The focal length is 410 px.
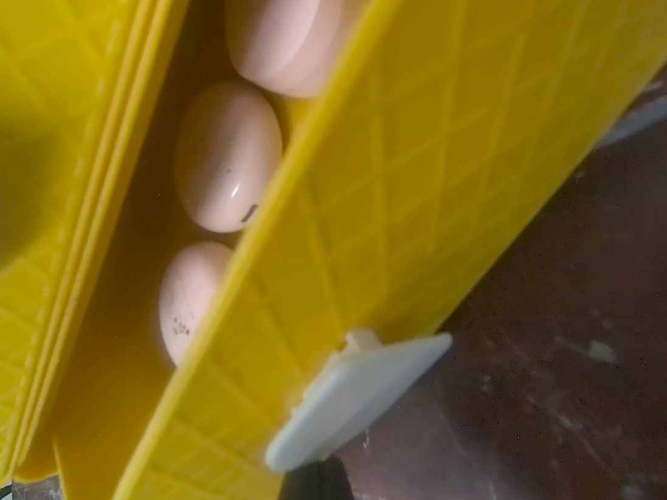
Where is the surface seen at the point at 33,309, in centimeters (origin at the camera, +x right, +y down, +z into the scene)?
(-6.3, 1.2, 8.3)

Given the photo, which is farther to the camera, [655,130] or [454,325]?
[454,325]

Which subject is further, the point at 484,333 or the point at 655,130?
the point at 484,333

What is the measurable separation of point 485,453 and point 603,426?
2.7 centimetres

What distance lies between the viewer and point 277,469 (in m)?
0.09

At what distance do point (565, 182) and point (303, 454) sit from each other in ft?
0.26

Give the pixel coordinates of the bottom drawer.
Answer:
(432, 136)

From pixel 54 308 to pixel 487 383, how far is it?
4.01 inches

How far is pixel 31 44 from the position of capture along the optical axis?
54 mm

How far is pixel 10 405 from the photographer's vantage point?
0.10 m

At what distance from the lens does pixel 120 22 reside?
0.06 meters

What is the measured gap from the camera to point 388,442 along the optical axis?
12.4 cm

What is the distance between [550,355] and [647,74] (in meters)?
0.06

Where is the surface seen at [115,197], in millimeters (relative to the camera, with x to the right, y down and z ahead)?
(-42, -9, 76)

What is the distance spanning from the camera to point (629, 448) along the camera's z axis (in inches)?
3.42

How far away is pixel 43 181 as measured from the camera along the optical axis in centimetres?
6.7

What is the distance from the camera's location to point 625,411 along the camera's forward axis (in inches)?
3.44
